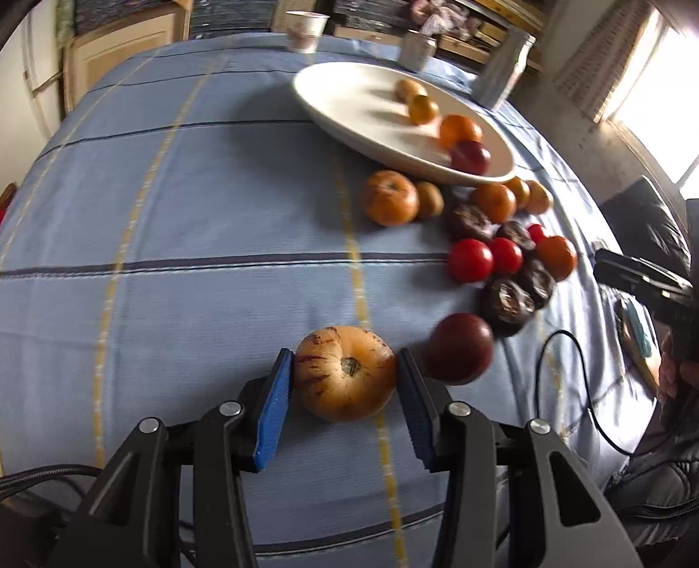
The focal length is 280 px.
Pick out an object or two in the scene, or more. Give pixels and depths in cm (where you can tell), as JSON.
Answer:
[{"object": "dark red plum", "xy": [461, 353], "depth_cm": 12.8}, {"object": "tan striped fruit", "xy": [345, 374], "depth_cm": 10.5}, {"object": "black cable", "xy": [585, 372]}]

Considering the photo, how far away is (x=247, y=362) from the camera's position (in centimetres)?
13.2

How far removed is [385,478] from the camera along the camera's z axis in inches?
4.67

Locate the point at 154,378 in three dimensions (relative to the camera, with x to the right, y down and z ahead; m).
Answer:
(-0.101, 0.049, 0.113)

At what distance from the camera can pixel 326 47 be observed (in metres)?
0.41

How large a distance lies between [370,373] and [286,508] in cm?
8.3

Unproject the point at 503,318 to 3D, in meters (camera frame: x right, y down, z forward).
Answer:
(0.101, 0.022, 0.162)

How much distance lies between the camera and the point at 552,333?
194 mm

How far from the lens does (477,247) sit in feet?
0.58

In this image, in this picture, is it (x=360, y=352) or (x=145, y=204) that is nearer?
(x=360, y=352)

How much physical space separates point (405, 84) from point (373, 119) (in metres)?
0.10

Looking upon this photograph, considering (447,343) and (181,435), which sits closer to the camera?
(181,435)

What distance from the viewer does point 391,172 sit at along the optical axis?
185 millimetres

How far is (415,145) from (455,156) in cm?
4.5

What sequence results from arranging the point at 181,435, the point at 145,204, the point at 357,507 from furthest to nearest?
the point at 145,204 → the point at 357,507 → the point at 181,435

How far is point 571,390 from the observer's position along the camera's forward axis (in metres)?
0.17

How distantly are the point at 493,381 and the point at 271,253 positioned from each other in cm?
16.5

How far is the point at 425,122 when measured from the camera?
268 mm
